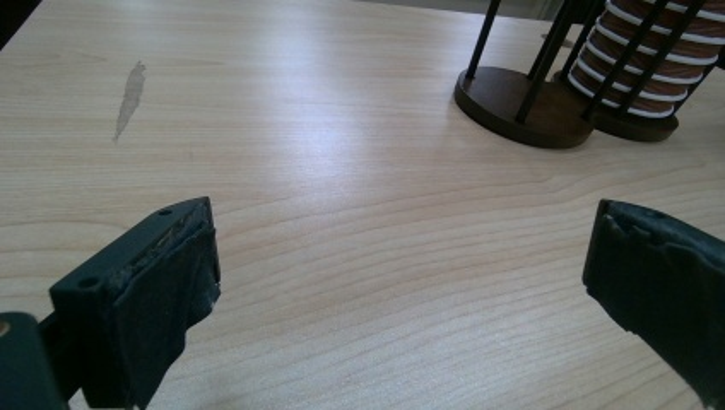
**How much distance separates the camera from the point at column 666, row 86?
[A] 39.4 inches
[B] 20.6 inches
[C] 10.7 inches
[D] 75.3 inches**
C

**How far apart are the point at column 252, row 94 and the point at column 666, row 86 in real space, point to point?
[A] 11.8 inches
[B] 18.7 inches
[C] 29.6 inches**
A

**Camera-to-point at column 693, row 303 range?
[A] 1.6 inches
[B] 2.5 inches**
B

**Depth estimate for the point at column 247, row 140, please.
[A] 5.3 inches
[B] 3.5 inches
[C] 8.0 inches
[D] 12.2 inches**
C

**Tell me the distance from the viewpoint to the point at column 252, row 94.
[A] 9.5 inches
[B] 17.3 inches**
A

**Pick the nearer of the point at column 269, row 70 and the point at column 274, row 108.
[A] the point at column 274, row 108
[B] the point at column 269, row 70**
A

